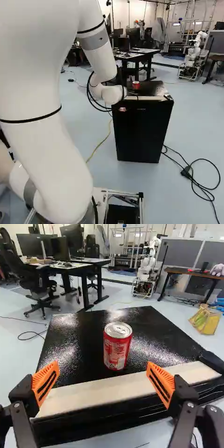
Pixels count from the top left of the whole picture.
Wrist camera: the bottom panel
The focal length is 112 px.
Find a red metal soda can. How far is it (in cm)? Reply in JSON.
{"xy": [116, 347], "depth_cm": 21.9}
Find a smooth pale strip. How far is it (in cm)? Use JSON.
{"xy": [94, 391], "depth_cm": 23.3}
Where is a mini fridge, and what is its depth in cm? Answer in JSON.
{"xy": [84, 336], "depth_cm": 37.7}
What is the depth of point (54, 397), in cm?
22.8
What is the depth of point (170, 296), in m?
2.941
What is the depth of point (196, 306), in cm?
247.6
